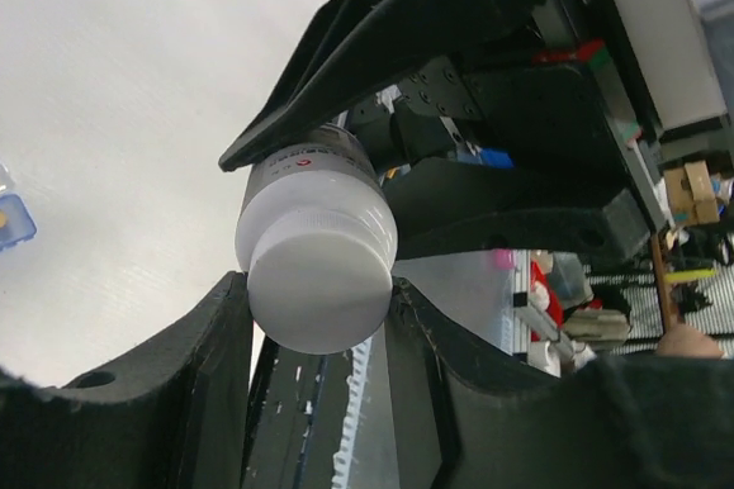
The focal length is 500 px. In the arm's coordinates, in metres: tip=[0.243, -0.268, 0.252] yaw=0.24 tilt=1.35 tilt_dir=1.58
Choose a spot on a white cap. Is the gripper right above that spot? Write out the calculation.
White cap: at (318, 276)
Going straight down, the gripper lands at: (35, 350)
Offset right in the picture: about -0.014 m, after correcting for the viewing angle (in raw pixels, the point is right of the landing spot)
Offset up in the picture: about -0.004 m
Picture right, in the arm's axes = (cos(yaw), sin(yaw)) = (cos(0.24), sin(0.24)) = (0.971, 0.238)
Picture up, in the arm's axes = (-sin(yaw), cos(yaw)) = (-0.238, 0.971)
Move = offset right * picture right + offset up * picture up = -0.014 * (0.971, 0.238) + (-0.004) * (-0.238, 0.971) = (-0.013, -0.007) m
New position = tip + move = (0.243, -0.268) + (-0.013, -0.007) = (0.230, -0.275) m
Length of the move = sqrt((-0.013)^2 + (-0.007)^2) = 0.015 m
Lined up (within 0.02 m)? 0.015 < 0.02, so yes
